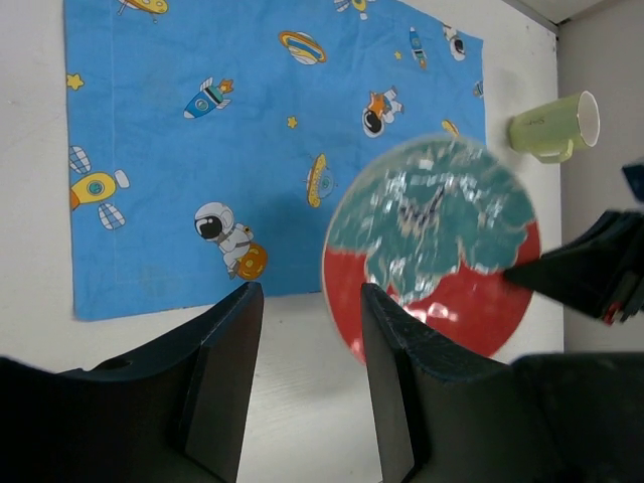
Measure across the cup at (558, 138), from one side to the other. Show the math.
True size ≈ 9.3 cm
Edges: (546, 105), (566, 160)
Apparent size = √((566 - 546)² + (160 - 105)²) = 59 px
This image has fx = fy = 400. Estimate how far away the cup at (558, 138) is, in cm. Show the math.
Depth = focal length · true size / apparent size = 400 · 9.3 / 59 = 63.1 cm
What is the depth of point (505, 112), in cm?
65.4
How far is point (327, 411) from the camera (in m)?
0.430
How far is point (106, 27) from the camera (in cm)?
30.4
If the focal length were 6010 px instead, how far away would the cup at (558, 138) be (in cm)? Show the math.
Depth = focal length · true size / apparent size = 6010 · 9.3 / 59 = 947.3 cm
